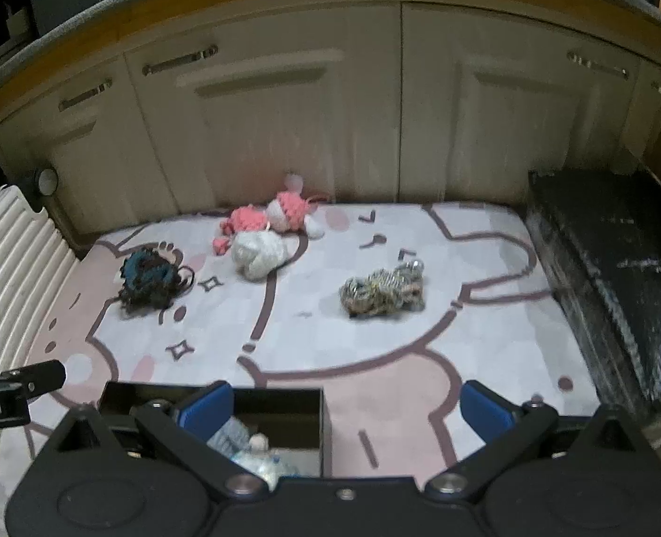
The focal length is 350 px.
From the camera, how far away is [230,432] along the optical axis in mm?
233

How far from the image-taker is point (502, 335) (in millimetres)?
331

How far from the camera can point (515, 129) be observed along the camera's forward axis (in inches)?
15.65

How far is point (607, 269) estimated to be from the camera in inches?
11.23

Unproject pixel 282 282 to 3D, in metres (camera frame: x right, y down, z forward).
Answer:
(-0.057, 0.017, 0.411)

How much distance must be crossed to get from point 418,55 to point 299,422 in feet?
1.327

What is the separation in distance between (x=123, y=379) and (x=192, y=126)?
1.086 feet

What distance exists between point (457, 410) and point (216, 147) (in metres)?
0.436

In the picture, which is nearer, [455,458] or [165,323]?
[455,458]

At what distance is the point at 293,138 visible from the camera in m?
0.439

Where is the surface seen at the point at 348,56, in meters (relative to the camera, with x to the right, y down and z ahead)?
(0.017, -0.248, 0.355)

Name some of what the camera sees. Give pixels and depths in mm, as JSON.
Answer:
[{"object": "pale floral pouch", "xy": [260, 462], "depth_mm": 220}, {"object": "open black box", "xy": [321, 418], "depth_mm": 220}]

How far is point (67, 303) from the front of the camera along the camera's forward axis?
43.6 centimetres

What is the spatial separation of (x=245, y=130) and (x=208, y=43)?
133mm

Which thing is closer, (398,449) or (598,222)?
(398,449)

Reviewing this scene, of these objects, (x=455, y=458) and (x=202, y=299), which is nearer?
(x=455, y=458)

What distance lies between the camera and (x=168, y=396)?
259 mm

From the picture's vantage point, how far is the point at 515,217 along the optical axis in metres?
0.464
